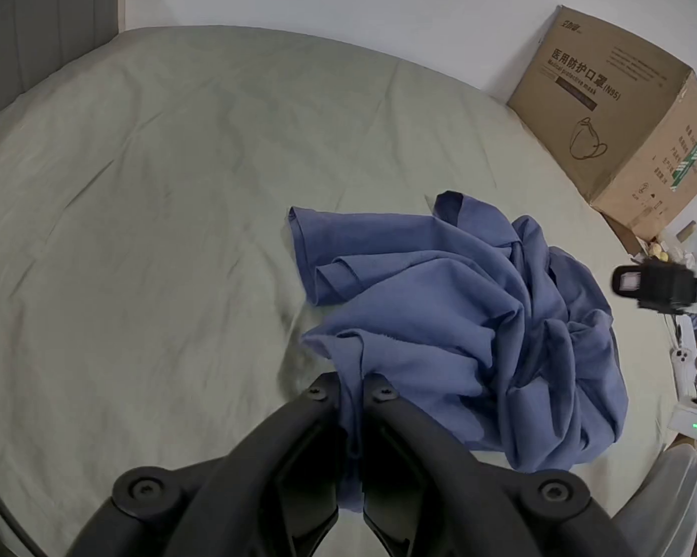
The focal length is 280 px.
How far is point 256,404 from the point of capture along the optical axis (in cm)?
16.2

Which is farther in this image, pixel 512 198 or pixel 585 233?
pixel 585 233

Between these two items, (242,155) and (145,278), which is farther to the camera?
(242,155)

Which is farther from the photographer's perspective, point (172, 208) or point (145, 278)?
point (172, 208)

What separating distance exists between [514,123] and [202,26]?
41.09 inches

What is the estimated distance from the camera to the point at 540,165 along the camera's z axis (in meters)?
0.54

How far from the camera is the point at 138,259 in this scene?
0.598 feet

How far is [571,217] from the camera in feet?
1.44

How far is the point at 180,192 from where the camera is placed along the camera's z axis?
8.86 inches

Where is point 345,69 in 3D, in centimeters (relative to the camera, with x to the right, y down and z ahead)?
(-0.9, -45.3, 50.6)

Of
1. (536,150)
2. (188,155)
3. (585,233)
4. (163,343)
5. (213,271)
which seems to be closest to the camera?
(163,343)

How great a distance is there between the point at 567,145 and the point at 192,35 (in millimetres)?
1118

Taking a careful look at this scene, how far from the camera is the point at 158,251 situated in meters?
0.19

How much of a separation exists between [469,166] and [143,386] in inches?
18.72

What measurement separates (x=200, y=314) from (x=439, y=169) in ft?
1.12

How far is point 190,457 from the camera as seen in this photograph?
0.13 m

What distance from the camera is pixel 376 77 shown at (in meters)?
0.52

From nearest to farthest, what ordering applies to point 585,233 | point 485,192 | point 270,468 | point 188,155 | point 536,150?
1. point 270,468
2. point 188,155
3. point 485,192
4. point 585,233
5. point 536,150

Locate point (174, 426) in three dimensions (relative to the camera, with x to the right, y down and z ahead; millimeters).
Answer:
(-105, 92, 138)

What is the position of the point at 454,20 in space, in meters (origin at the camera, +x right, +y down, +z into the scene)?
(0.348, -0.838, 0.621)

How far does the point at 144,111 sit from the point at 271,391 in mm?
387

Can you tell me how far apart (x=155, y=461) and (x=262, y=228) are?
0.19 metres

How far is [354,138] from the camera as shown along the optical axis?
1.125 feet
